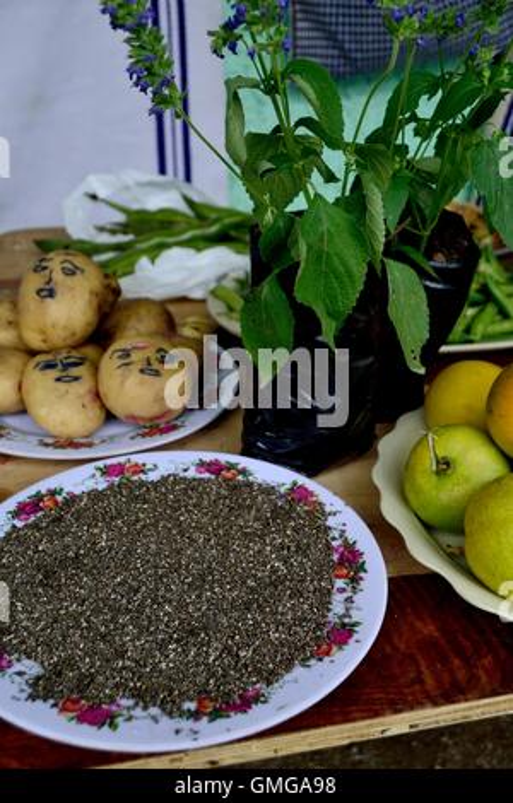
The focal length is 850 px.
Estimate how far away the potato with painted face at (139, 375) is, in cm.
83.5
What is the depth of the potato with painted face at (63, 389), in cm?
83.7
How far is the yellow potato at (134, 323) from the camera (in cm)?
93.0
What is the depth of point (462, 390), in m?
0.747
